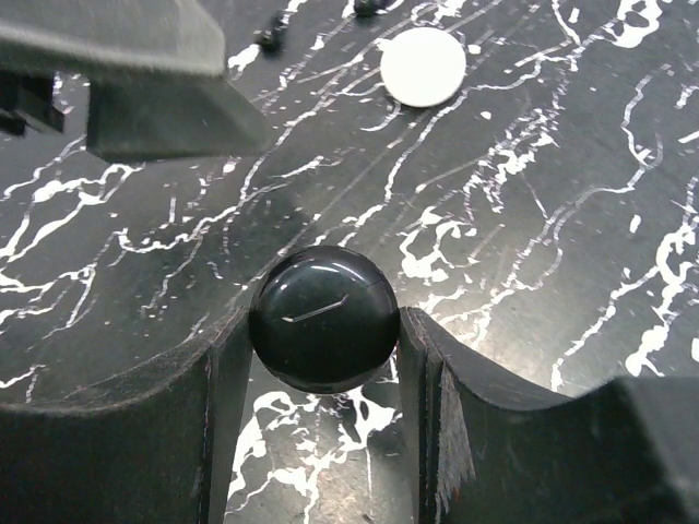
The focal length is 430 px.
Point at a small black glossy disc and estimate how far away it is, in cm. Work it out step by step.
Pixel: (323, 310)
Edges: (272, 372), (377, 267)
Apparent size = √((377 − 272)² + (372 − 267)²) = 148 px
Physical size ≈ 4.8 cm
Distance = focal length × physical size ÷ apparent size = 430 × 4.8 ÷ 148 = 13.9 cm
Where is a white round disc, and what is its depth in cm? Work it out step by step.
Pixel: (423, 60)
Edges: (380, 67), (464, 67)
Apparent size = 464 − 380 = 84 px
Physical size ≈ 5.1 cm
Distance = focal length × physical size ÷ apparent size = 430 × 5.1 ÷ 84 = 26.1 cm
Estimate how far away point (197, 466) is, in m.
0.089
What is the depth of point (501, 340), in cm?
22.2
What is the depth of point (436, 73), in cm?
25.3
